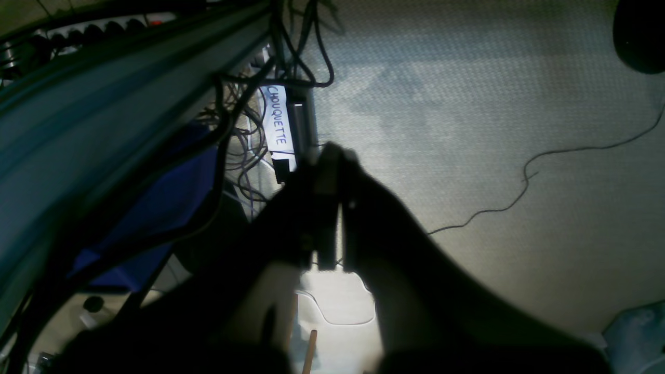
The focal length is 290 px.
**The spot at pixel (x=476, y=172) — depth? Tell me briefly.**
Its depth is about 24.6 inches.

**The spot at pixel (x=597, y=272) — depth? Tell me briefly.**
Its depth is about 31.3 inches.

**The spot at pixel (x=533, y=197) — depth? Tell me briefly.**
Its depth is about 25.6 inches.

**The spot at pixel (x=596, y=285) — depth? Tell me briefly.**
Its depth is about 32.5 inches.

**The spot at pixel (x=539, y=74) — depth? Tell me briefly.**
Its depth is about 19.9 inches.

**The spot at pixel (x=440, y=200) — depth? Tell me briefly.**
Its depth is about 26.4 inches.

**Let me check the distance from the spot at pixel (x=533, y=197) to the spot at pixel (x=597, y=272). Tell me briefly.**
approx 15.4 inches

